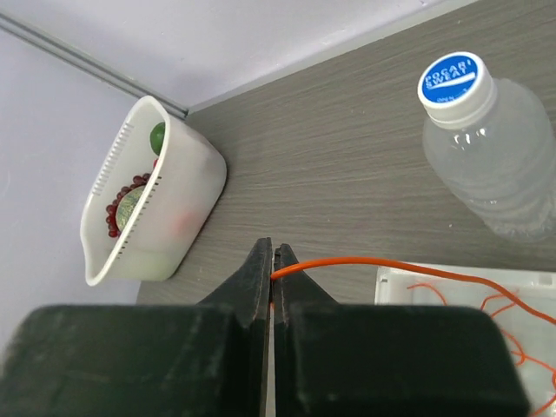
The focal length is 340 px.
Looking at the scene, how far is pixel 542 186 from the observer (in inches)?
8.04

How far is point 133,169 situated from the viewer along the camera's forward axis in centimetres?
76.8

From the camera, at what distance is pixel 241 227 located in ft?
1.90

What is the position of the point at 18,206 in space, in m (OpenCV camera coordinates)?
(-0.537, -0.004, 0.693)

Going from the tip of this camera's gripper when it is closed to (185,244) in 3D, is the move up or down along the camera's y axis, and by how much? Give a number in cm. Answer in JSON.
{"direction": "down", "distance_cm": 5.2}

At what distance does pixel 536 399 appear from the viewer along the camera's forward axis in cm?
25.7

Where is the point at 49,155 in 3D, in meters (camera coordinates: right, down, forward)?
(-0.497, -0.115, 0.729)

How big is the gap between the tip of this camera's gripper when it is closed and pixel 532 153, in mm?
145

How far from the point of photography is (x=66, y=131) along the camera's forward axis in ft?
2.46

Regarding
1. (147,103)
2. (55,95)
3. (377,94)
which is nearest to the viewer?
(377,94)

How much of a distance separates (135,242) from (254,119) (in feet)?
1.01

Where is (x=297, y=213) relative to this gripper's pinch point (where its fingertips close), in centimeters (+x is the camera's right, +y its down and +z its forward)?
(2.9, -1.1, 34.6)

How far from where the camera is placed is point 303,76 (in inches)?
22.68

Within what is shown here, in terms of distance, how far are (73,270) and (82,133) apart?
313mm

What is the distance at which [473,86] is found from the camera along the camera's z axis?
0.481 feet

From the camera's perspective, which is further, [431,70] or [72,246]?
[72,246]

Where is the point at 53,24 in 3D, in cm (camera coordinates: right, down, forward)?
(-45.2, -36.7, 67.3)

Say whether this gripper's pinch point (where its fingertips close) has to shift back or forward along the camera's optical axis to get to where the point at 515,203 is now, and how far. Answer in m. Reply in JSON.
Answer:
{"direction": "forward", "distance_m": 0.062}

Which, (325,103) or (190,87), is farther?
(190,87)

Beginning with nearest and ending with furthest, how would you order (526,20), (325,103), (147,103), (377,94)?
(526,20) < (377,94) < (325,103) < (147,103)

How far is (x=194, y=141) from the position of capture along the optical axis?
0.59 metres

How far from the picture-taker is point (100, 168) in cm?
80.0

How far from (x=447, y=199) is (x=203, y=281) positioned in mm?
432

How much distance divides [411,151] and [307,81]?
0.817ft

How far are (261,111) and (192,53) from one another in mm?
193

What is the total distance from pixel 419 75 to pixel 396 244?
0.697 feet

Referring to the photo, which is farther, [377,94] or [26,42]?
[26,42]
